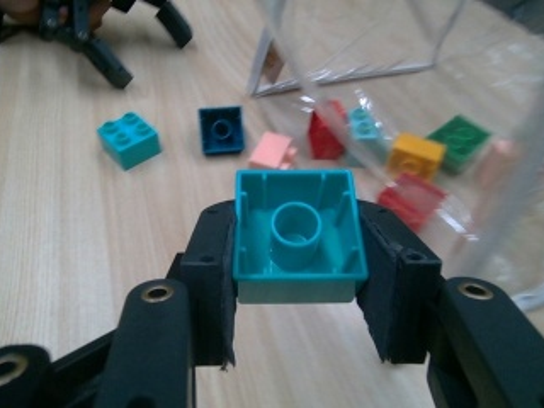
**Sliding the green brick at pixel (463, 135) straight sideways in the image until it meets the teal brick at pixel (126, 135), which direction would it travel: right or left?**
left

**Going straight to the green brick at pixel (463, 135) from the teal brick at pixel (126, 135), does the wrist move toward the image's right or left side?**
right

